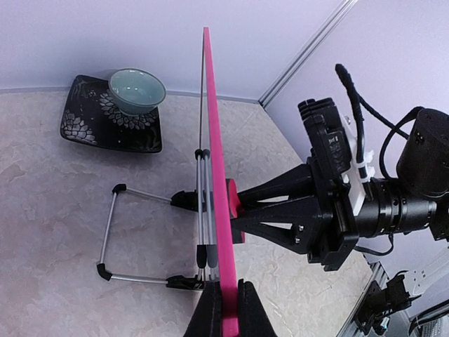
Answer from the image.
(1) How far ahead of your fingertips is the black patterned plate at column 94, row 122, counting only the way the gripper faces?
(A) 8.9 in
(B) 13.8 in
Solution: (B)
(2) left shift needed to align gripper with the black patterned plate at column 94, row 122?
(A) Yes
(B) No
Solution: (A)
